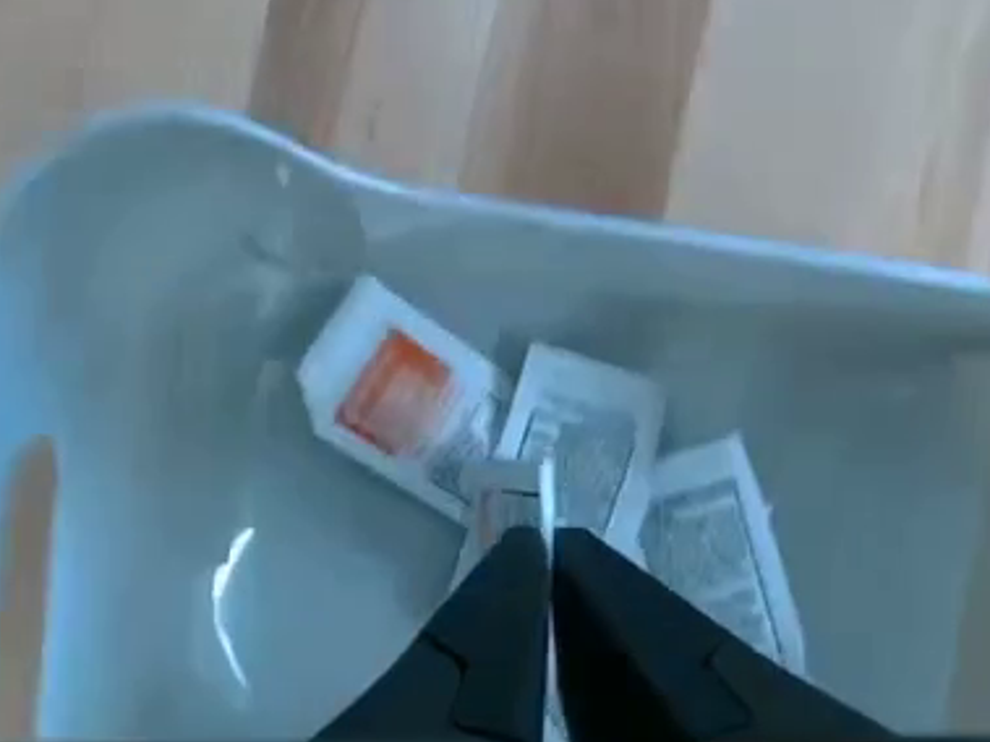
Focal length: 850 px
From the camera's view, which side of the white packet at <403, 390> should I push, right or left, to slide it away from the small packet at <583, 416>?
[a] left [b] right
b
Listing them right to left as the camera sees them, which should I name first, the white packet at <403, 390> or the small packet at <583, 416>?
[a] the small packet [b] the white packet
a
